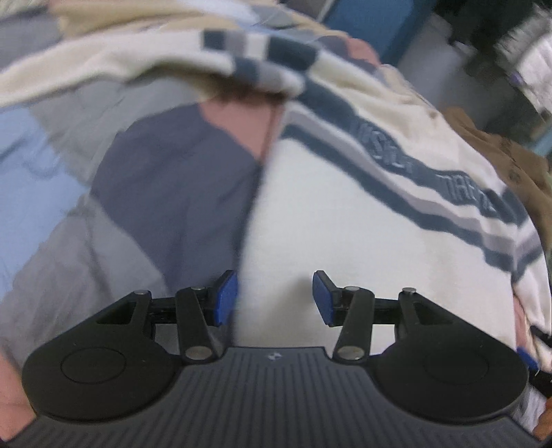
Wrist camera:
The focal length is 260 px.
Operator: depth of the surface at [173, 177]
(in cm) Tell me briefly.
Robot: About 20 centimetres from the camera.
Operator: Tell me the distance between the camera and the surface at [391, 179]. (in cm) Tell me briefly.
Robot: The surface at [391, 179] sits about 31 centimetres away.
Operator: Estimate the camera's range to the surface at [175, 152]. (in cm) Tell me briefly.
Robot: Depth: 21 centimetres.
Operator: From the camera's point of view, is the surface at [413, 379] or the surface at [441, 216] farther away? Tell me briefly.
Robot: It's the surface at [441, 216].
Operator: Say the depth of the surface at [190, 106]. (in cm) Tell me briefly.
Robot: Around 25 centimetres.
